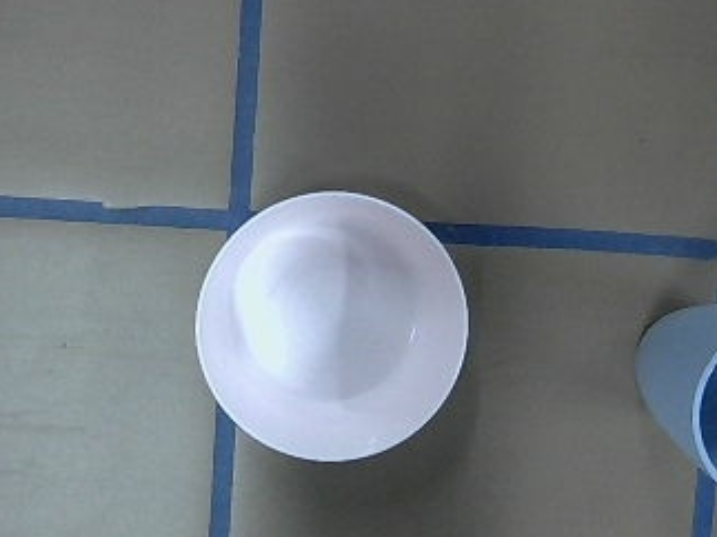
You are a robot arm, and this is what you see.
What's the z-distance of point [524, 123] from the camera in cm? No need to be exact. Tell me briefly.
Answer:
Estimated at 49 cm.
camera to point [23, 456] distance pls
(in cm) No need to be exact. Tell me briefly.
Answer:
About 49 cm from the camera.
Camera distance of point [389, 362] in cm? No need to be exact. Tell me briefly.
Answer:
Maybe 49 cm.
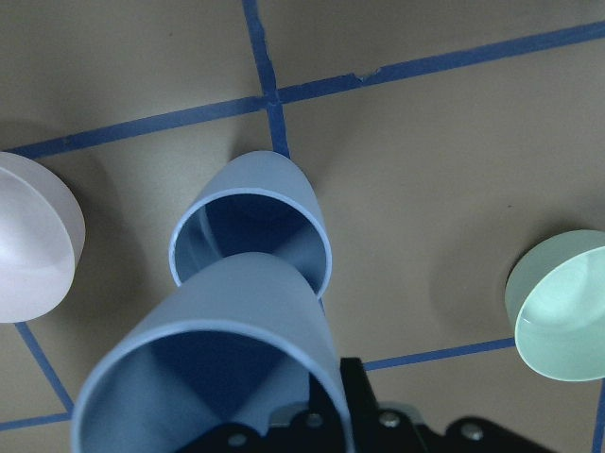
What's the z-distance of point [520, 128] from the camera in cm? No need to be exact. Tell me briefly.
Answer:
Estimated at 29 cm.
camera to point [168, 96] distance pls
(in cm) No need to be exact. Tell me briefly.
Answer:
About 28 cm from the camera.
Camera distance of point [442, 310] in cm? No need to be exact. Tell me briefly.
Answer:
Maybe 35 cm.
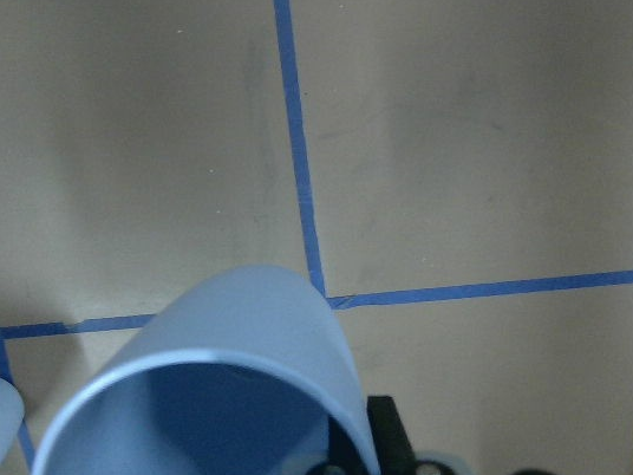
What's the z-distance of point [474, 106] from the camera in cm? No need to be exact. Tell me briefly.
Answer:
Estimated at 35 cm.
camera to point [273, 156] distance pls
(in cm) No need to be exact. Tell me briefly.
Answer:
About 37 cm from the camera.
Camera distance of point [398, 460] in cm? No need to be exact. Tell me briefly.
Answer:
Maybe 12 cm.
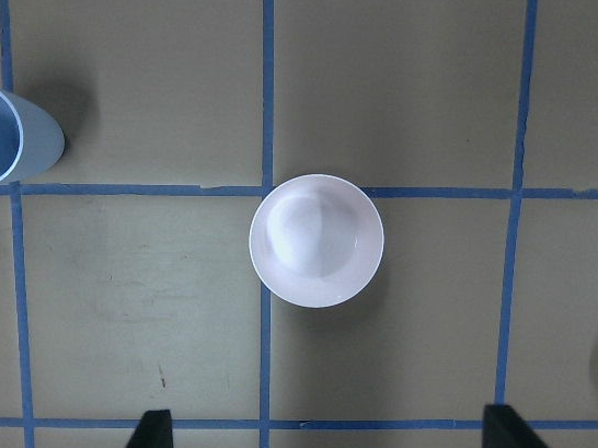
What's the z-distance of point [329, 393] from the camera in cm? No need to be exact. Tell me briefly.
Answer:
Estimated at 51 cm.
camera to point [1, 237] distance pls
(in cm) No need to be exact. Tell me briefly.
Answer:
About 48 cm from the camera.
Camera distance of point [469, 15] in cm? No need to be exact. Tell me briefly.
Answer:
Maybe 48 cm.
